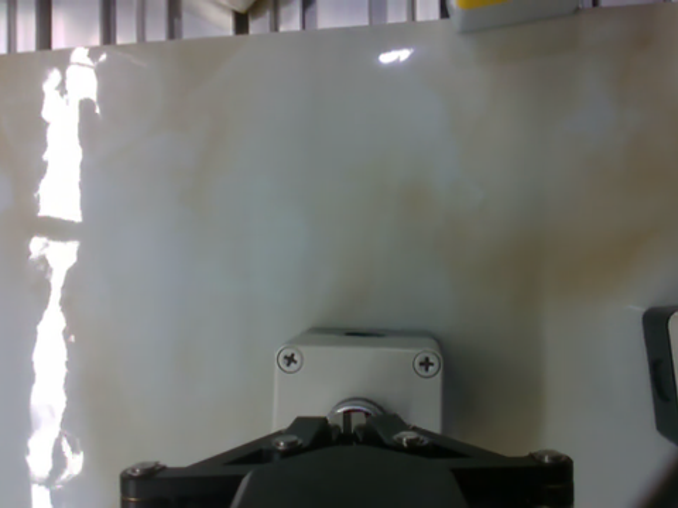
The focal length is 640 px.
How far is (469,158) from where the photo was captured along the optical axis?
0.358 metres

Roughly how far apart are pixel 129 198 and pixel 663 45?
0.315 meters

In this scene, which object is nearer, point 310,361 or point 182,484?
point 182,484

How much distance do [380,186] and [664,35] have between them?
0.178 m

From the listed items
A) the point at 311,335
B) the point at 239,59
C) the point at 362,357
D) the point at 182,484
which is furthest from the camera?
the point at 239,59

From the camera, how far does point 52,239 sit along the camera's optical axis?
0.383m

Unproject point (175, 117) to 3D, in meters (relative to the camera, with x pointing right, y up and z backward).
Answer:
(-0.096, 0.080, -0.377)

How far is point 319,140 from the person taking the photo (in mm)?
368

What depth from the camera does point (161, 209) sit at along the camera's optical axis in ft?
1.235

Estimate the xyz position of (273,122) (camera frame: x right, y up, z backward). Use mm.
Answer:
(-38, 77, -371)

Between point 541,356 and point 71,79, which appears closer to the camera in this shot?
point 541,356

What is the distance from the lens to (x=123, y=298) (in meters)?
0.377

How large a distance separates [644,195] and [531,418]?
13.8cm

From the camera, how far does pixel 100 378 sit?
377mm

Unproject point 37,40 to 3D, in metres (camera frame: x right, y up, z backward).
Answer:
(-0.180, 0.128, -0.388)

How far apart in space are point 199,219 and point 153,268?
0.130 ft

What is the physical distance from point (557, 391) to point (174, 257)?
23.0cm

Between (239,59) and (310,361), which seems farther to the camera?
(239,59)

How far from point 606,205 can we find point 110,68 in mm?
296

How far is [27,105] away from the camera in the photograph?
38.7cm

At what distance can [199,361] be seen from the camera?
0.371m

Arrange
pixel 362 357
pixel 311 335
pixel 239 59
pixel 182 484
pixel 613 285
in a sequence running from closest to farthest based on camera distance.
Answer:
pixel 182 484 → pixel 362 357 → pixel 311 335 → pixel 613 285 → pixel 239 59

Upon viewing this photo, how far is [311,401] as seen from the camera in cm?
28.0
